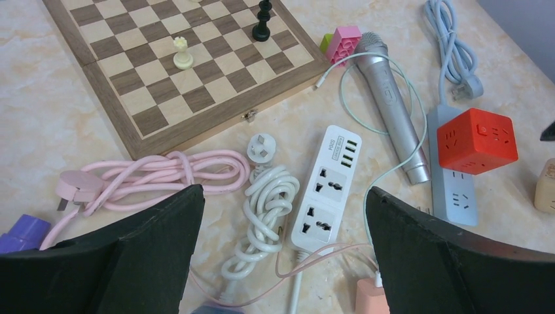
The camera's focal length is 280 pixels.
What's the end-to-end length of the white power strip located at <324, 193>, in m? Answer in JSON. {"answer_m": 0.157}
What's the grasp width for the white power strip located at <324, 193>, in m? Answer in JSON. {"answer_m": 0.051}
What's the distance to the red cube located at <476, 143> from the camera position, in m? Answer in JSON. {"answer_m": 0.321}
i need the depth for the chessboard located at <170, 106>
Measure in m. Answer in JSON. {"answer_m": 0.336}
